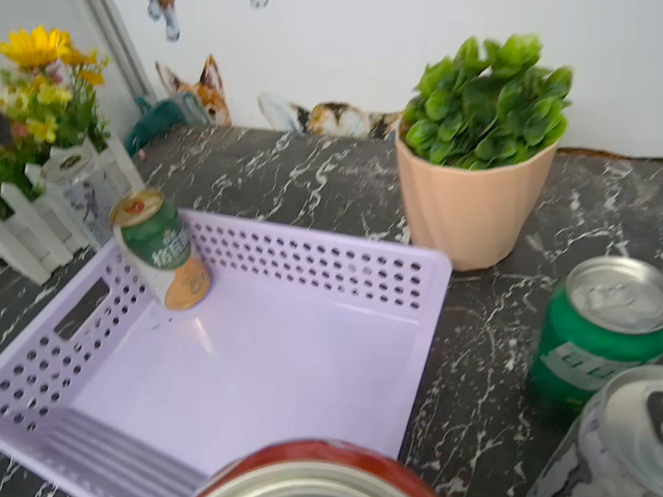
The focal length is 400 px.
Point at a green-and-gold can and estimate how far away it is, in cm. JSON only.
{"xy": [150, 230], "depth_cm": 38.0}
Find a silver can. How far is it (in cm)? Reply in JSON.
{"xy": [662, 467], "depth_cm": 14.9}
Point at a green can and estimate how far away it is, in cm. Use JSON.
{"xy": [615, 304], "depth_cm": 22.6}
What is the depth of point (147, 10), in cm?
68.4
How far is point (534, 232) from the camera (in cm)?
42.6
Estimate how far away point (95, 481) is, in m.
0.338
